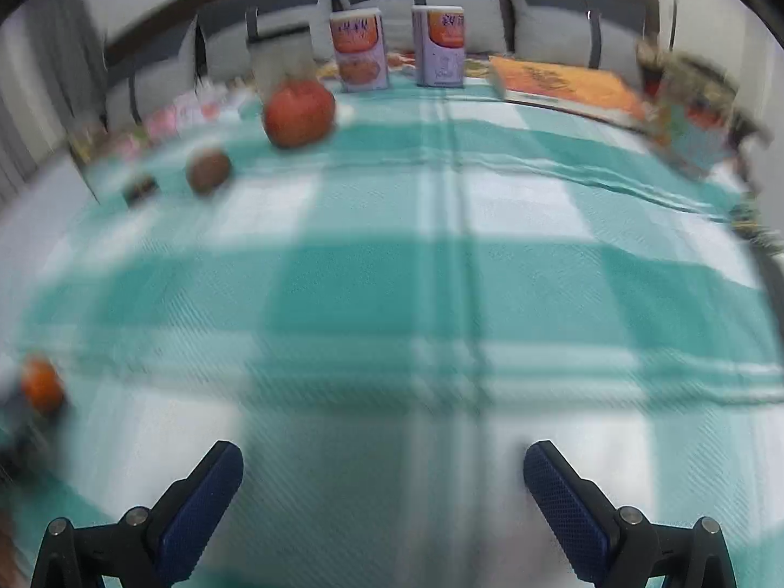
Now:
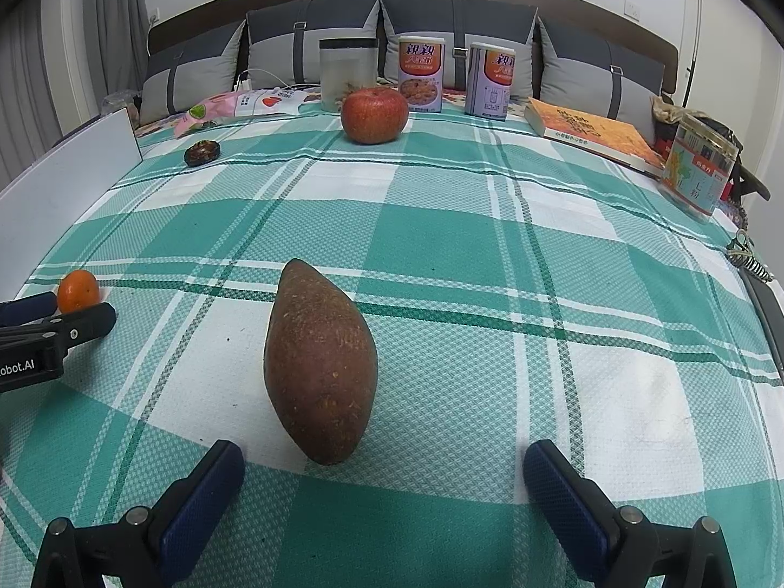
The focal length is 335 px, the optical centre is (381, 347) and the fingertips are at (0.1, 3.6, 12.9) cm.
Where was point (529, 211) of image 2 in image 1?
[468, 211]
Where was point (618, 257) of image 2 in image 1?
[583, 263]
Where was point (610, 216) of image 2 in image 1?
[580, 200]
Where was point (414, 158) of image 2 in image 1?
[341, 158]
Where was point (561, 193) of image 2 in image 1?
[516, 177]
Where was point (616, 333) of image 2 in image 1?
[560, 386]
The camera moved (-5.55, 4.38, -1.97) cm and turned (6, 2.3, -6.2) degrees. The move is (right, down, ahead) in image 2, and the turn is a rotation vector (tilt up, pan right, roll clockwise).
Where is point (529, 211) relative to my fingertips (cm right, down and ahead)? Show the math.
In image 1: (468, 211)
Lens distortion: too large to triangulate
Depth by eye ≈ 20.9 cm
Right of the camera ≈ 10.6 cm
Down from the camera ≈ -9.8 cm
From the fingertips = (right, down, depth) − fingertips = (10.6, -9.8, 20.9) − (0.1, 3.6, 12.9) = (10.5, -13.4, 8.0) cm
Between the fingers? no
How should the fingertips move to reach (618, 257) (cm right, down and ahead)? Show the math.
In image 1: (583, 263)
Lens distortion: too large to triangulate
Depth by eye ≈ 18.2 cm
Right of the camera ≈ 16.3 cm
Down from the camera ≈ -6.2 cm
From the fingertips = (right, down, depth) − fingertips = (16.3, -6.2, 18.2) − (0.1, 3.6, 12.9) = (16.2, -9.8, 5.3) cm
Between the fingers? no
